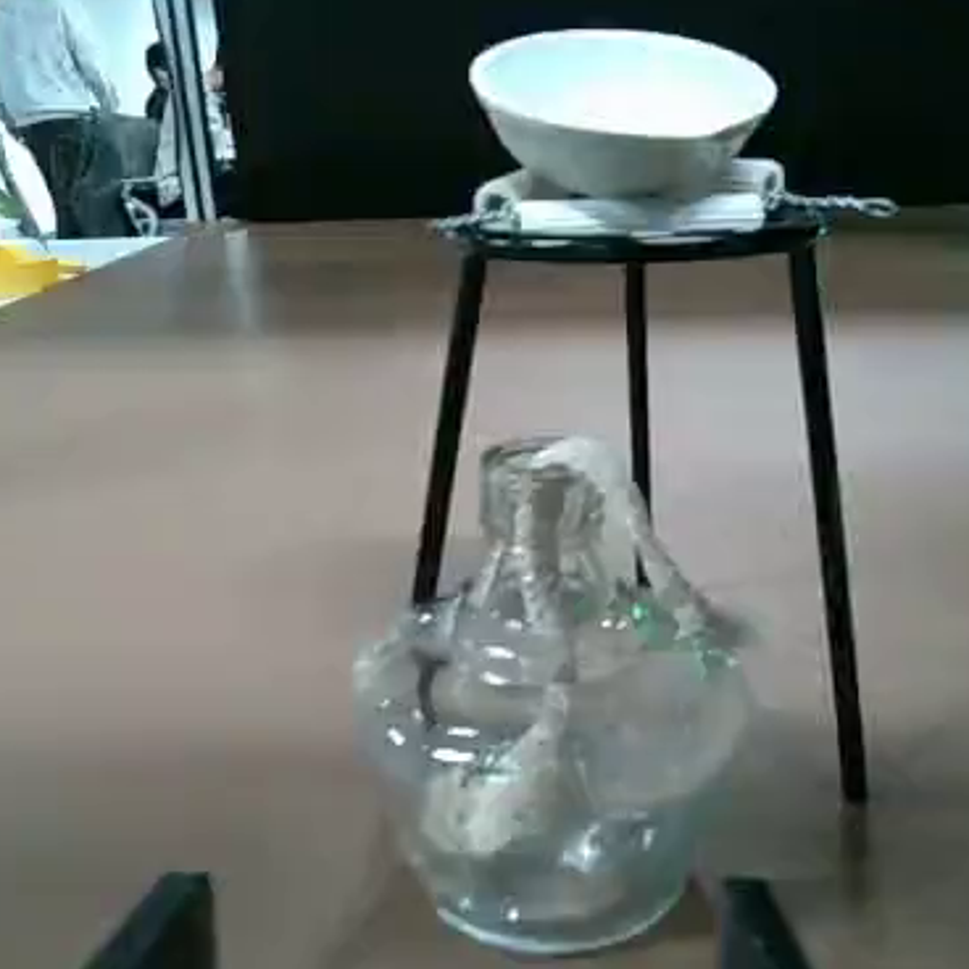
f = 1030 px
> In the camera view, which way is the triangle at (601, 217) from the tripod at (828, 556): left or right?
[A] right
[B] left
[B] left
> As pictured, are the gripper fingers to the right or the left of the lamp at (554, 836)?
[A] right
[B] left
[B] left
> Would moving right or moving left take the gripper away from the crucible at (622, 130)?
[A] right
[B] left
[B] left
> In the image, should the triangle at (601, 217) move up or down to reach the tripod at (828, 556)?
[A] up
[B] down
[B] down
